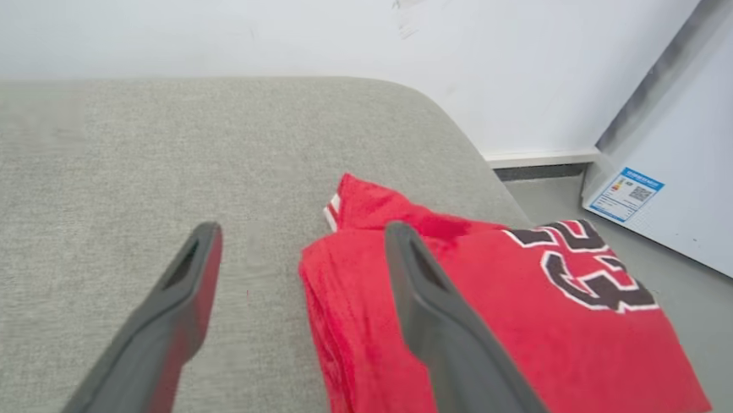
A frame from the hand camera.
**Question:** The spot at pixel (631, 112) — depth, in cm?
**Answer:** Approximately 86.8 cm

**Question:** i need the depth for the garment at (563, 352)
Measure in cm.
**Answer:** Approximately 21.7 cm

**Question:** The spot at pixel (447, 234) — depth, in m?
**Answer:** Approximately 0.273 m

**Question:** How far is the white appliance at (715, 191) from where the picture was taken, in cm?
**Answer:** Approximately 79.2 cm

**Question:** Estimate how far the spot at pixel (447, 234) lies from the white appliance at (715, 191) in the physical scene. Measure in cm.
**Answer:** Approximately 75.7 cm

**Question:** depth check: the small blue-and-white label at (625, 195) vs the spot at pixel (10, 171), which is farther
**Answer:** The small blue-and-white label at (625, 195)

